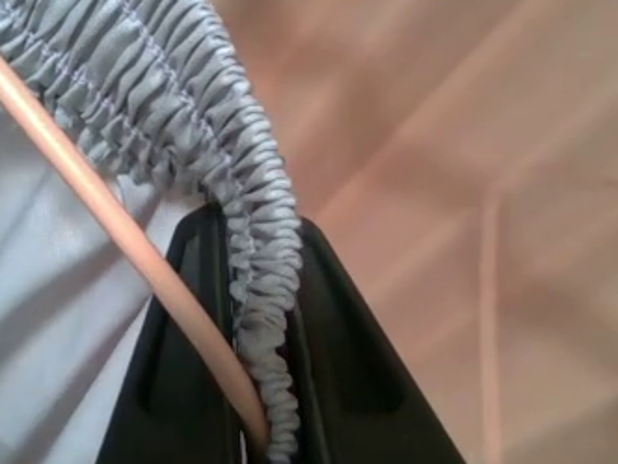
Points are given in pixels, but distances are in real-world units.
How far is the spot at (x=510, y=218) located from the spot at (x=429, y=261)? Round it. Answer: 10 cm
Along the viewing direction, how far away is the spot at (x=453, y=97)? Round it. Answer: 59 cm
What depth does the camera see the spot at (x=510, y=218) at? Round it. Answer: 64 cm
